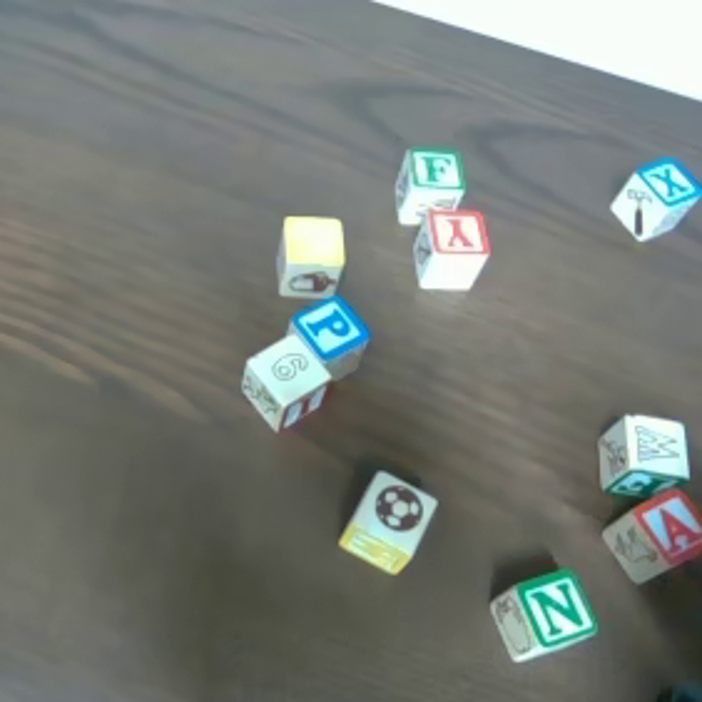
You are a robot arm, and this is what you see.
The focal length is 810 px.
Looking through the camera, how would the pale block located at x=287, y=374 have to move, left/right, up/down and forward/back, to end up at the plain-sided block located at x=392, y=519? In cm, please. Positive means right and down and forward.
+4.4, +6.5, -2.7
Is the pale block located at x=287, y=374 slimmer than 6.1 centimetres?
Yes.
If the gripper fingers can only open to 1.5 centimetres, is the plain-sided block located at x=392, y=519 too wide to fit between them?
Yes.
